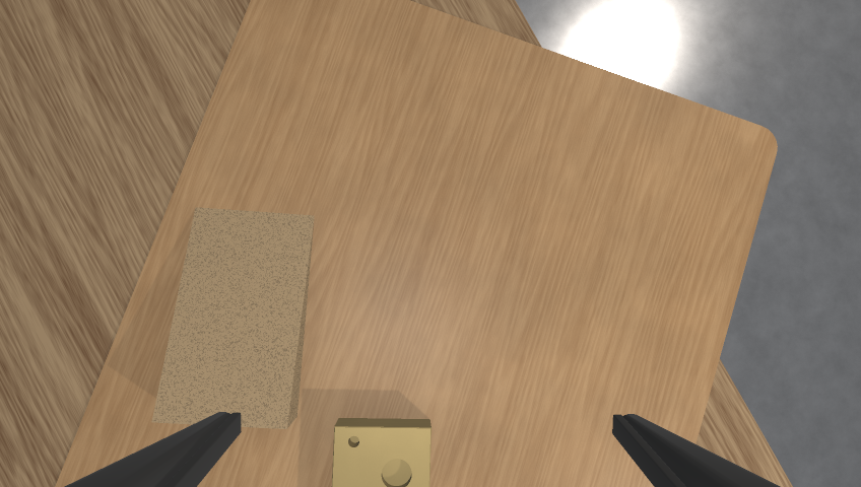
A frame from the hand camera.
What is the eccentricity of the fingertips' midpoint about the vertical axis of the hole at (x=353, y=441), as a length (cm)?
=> 7.5
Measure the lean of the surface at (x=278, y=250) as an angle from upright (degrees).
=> 79
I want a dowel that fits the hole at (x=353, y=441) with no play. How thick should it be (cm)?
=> 0.7
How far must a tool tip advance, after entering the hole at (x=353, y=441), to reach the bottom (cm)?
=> 0.9
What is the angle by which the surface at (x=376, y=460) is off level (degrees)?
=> 0
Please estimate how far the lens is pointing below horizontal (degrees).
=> 85
